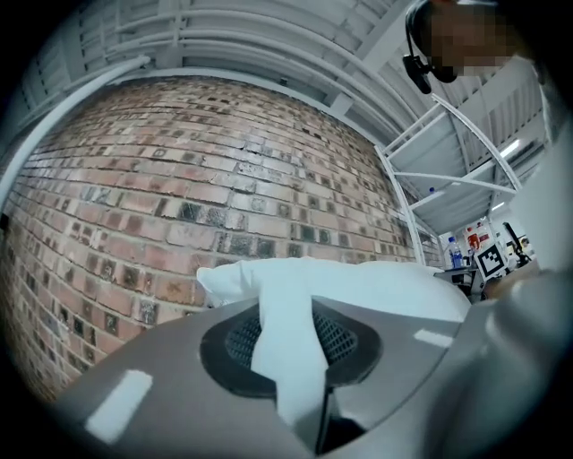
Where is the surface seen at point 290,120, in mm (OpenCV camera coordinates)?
(23, -606, 639)

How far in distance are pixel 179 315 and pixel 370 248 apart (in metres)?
0.623

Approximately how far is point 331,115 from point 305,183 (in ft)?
3.429

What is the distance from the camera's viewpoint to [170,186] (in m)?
0.291

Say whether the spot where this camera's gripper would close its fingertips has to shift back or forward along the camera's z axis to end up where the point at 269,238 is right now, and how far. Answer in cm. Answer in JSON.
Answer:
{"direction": "forward", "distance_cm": 23.8}

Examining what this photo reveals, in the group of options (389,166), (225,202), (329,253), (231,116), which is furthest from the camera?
(389,166)

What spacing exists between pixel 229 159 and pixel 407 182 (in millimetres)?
1361

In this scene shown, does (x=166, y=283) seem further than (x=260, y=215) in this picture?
No

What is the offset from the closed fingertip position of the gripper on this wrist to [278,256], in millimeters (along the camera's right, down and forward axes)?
(-27, 18, 226)

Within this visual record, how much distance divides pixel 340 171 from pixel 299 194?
12.67 inches

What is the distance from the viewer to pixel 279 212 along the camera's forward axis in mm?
387

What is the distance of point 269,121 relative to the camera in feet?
1.854

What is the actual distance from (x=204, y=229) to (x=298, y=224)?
0.830ft

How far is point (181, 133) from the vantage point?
1.183 feet

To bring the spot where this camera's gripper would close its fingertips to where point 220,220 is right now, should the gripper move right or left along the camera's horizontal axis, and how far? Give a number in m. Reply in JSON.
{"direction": "left", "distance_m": 0.171}

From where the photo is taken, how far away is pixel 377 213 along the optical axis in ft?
1.966

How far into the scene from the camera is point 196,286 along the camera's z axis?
0.794ft

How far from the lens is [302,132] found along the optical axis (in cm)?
62.7

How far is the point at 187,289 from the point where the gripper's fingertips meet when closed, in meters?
0.258

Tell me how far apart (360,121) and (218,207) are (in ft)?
5.856

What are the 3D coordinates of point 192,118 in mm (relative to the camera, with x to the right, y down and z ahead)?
(-395, -461, 402)

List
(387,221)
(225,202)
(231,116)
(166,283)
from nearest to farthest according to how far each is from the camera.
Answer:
1. (166,283)
2. (225,202)
3. (231,116)
4. (387,221)

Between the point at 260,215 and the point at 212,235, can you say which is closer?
the point at 212,235

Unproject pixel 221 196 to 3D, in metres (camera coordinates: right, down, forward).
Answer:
(-0.174, -0.086, 0.338)

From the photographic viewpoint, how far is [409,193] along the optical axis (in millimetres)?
1053

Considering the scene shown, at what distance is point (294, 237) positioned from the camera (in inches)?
14.76

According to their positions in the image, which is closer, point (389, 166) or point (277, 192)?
point (277, 192)
